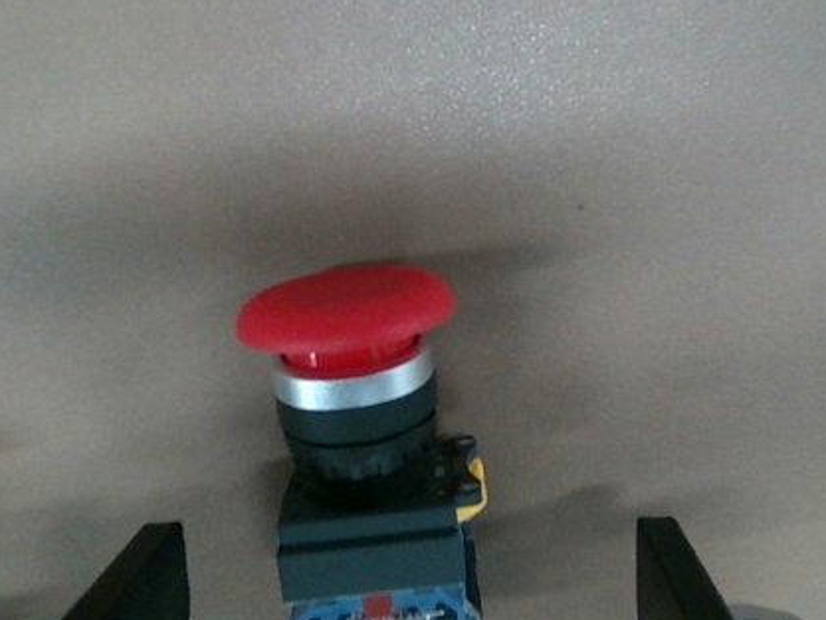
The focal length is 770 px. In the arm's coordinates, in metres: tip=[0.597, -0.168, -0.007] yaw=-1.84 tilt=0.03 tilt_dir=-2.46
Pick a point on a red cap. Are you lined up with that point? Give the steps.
Red cap: pixel (341, 321)
Going straight down, the gripper lands at: (411, 533)
Error right in the image ≈ -0.011 m
Error up in the image ≈ 0.051 m
Image right, in the arm's axes = (cos(yaw), sin(yaw)) = (cos(-1.84), sin(-1.84)) = (-0.266, -0.964)
Image up, in the arm's axes = (-sin(yaw), cos(yaw)) = (0.964, -0.266)
Move = error right × image right + error up × image up = -0.011 × (-0.266, -0.964) + 0.051 × (0.964, -0.266) = (0.052, -0.003) m
Goal = tip + move = (0.597, -0.168) + (0.052, -0.003) = (0.649, -0.171) m
Length of the move = √(0.052² + (-0.003)²) = 0.052 m
Lined up (within 0.02 m)? 0.052 ≥ 0.02, so no
